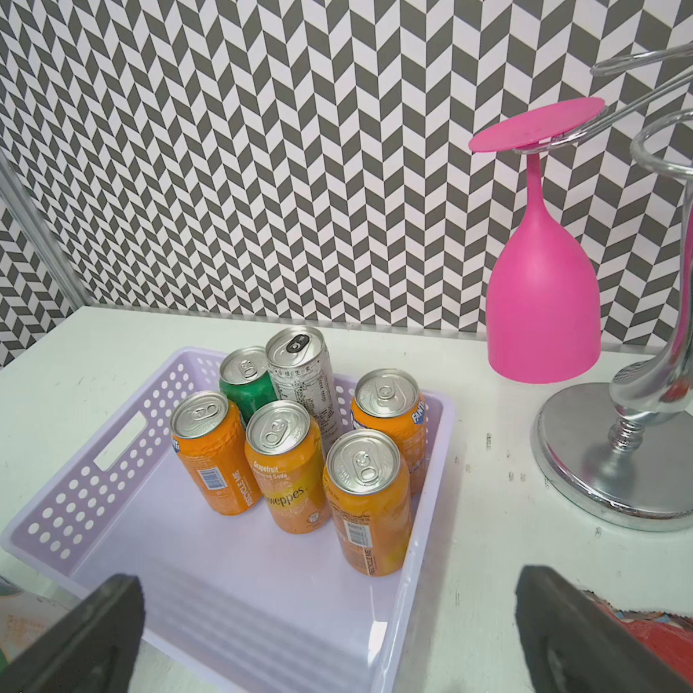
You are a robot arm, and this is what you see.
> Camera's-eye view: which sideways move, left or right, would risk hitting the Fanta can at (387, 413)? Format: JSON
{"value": "right"}
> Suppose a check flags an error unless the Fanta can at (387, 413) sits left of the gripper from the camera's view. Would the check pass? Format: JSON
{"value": "no"}
